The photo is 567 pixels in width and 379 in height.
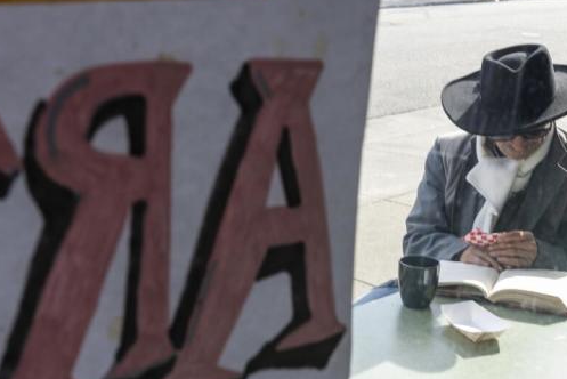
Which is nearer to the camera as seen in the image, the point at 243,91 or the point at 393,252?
the point at 243,91

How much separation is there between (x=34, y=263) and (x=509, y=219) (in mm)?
1900

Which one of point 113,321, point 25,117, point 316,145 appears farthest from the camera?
point 316,145

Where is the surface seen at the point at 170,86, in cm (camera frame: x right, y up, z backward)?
(-6, 6, -39)

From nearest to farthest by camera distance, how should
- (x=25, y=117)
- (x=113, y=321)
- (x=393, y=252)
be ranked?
(x=25, y=117) < (x=113, y=321) < (x=393, y=252)

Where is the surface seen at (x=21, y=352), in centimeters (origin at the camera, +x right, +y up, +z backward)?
(-14, -9, -36)

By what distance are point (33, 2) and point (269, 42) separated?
148mm

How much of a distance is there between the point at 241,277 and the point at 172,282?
53 mm

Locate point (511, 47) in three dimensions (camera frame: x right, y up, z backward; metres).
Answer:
(0.64, 0.40, -2.16)

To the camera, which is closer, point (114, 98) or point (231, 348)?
point (114, 98)

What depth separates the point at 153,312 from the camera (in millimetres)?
423

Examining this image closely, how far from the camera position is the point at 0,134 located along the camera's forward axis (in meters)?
0.33

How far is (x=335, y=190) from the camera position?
503 mm

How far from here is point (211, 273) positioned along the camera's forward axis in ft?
1.45

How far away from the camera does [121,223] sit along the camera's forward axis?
39 cm

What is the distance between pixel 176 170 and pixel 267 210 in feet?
0.26

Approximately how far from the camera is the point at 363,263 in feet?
11.2

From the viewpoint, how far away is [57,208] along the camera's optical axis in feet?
1.19

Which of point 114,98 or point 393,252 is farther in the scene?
point 393,252

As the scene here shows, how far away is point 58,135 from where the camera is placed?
1.16 feet

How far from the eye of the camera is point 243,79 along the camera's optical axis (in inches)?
16.8

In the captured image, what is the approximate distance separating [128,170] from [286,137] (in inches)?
4.6

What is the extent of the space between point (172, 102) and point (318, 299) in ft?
0.65
